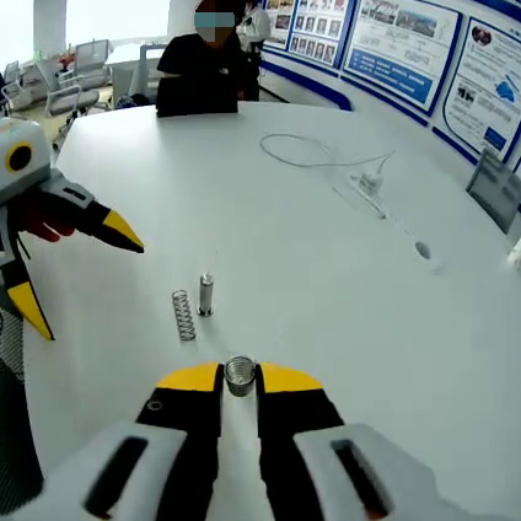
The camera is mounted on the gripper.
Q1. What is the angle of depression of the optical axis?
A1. Around 49°.

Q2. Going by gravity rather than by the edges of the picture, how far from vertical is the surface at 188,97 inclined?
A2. Around 2°.

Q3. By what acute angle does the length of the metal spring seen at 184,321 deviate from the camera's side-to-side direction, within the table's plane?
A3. Around 69°.

